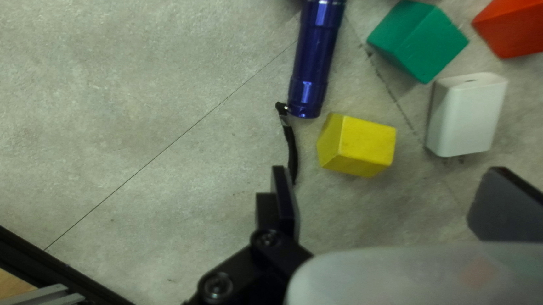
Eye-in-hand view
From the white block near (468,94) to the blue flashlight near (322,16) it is 11.5 cm.
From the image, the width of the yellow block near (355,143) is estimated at 5.2 cm.
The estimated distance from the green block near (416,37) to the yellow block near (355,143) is 7.1 cm.
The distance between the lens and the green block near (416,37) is 18.5 cm.
